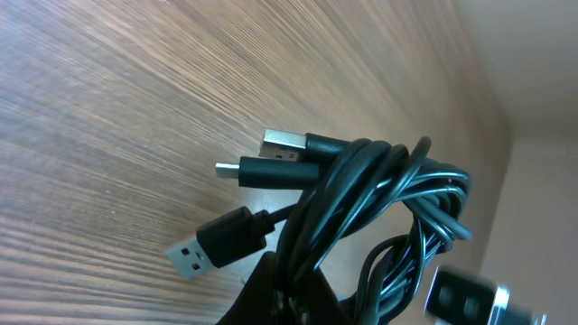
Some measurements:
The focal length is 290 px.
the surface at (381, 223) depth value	43 centimeters
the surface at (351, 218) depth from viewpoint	9 centimeters
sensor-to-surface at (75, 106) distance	18 centimeters
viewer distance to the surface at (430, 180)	11 centimeters
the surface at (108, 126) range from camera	20 centimeters
